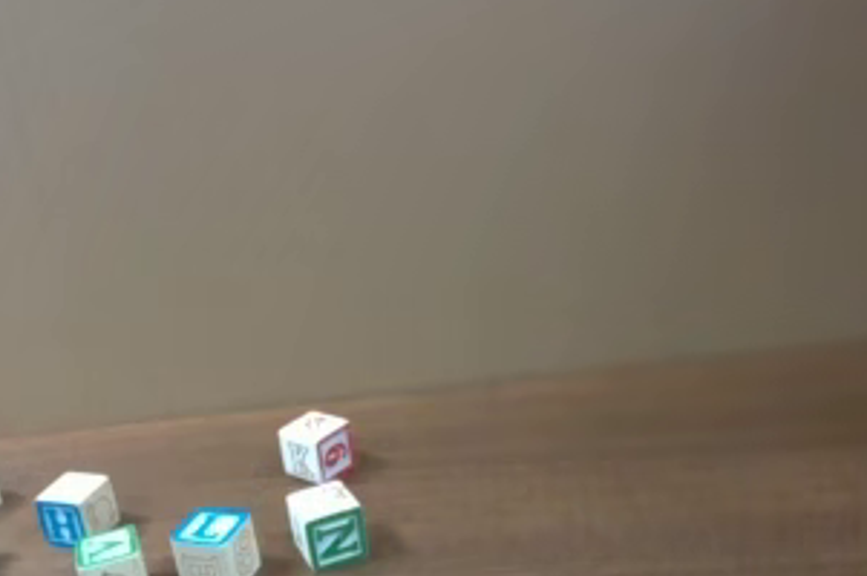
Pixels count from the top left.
Measured across, the green-lettered cube at (326, 511) comes to 3.5 centimetres.
Judging by eye, the green-lettered cube at (326, 511) is 45.1 centimetres from the camera.
